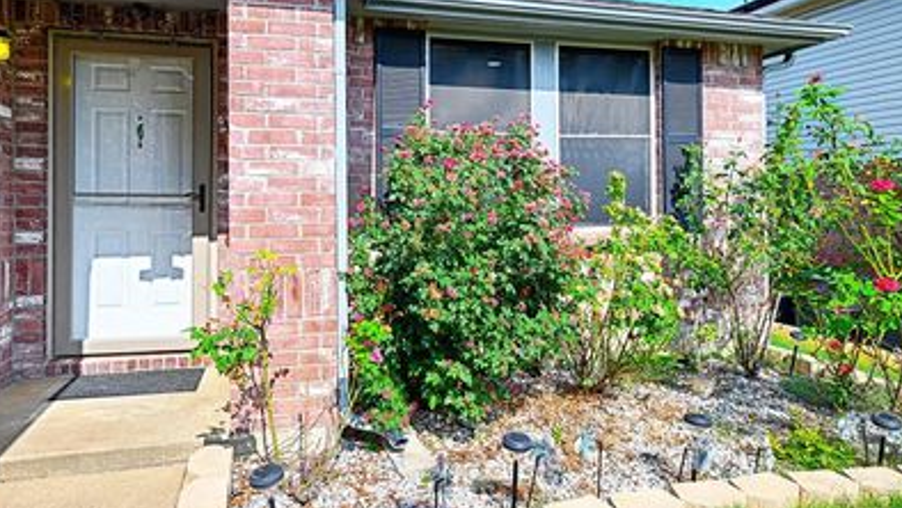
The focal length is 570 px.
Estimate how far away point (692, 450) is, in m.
2.747
